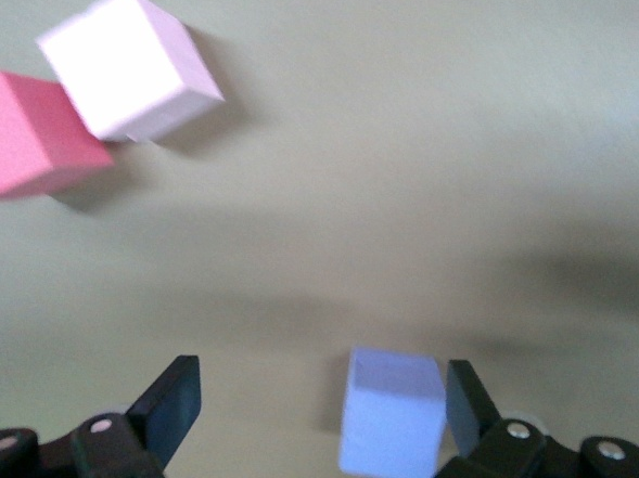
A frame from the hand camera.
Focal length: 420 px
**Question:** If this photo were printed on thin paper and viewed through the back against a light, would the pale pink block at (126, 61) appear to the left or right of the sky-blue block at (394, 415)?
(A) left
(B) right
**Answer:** (B)

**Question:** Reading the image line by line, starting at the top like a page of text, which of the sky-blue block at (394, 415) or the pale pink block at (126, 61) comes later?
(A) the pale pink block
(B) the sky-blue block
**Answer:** (B)

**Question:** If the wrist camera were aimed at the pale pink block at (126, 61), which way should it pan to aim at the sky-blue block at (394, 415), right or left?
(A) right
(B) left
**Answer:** (A)

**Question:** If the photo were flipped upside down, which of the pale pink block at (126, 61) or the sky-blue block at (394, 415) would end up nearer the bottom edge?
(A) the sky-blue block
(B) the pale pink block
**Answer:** (B)

